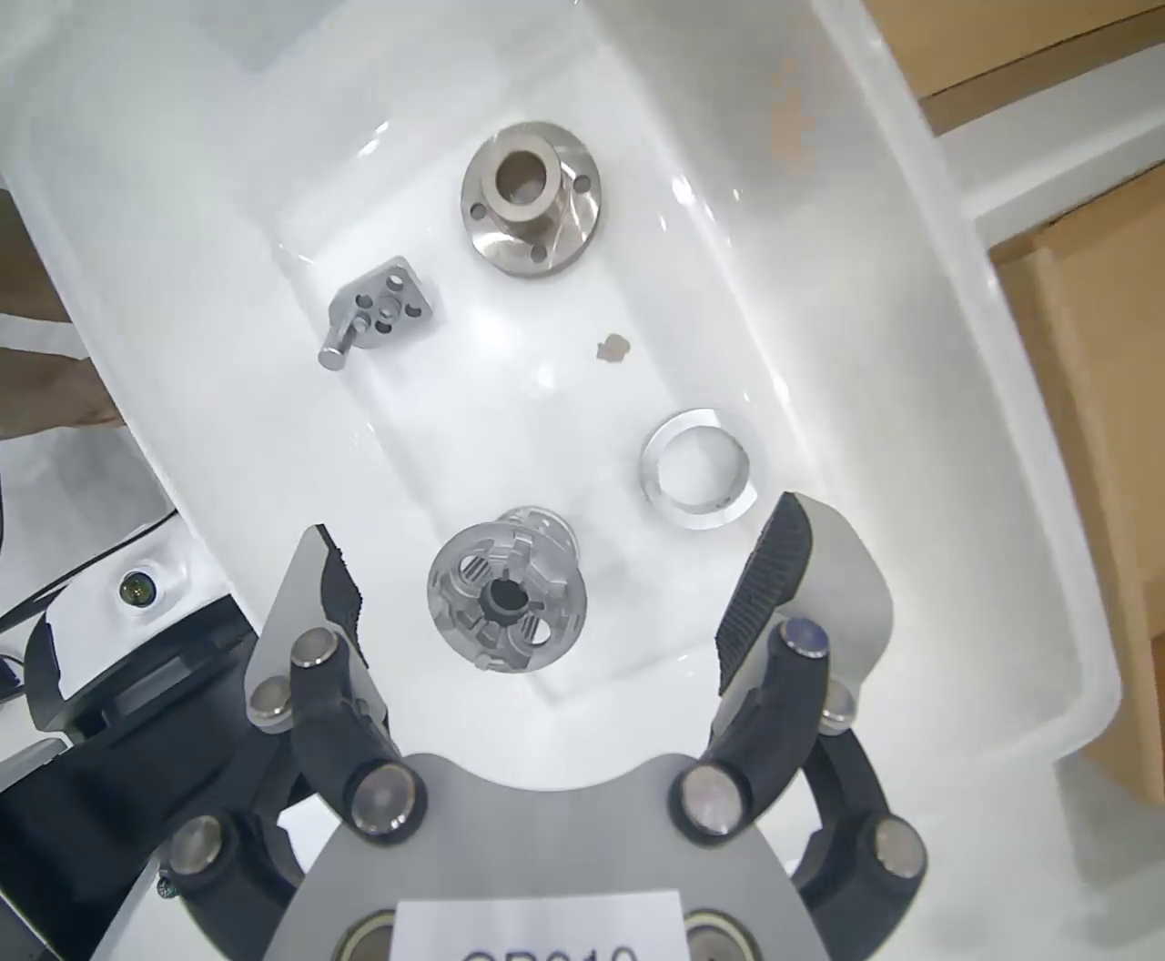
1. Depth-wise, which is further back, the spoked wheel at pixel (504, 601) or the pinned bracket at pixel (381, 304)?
the pinned bracket
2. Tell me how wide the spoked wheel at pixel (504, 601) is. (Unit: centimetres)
roughly 5.7 cm
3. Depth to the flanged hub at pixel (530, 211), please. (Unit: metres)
roughly 0.166 m
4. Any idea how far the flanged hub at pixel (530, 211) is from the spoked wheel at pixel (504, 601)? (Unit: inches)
roughly 5.8 in
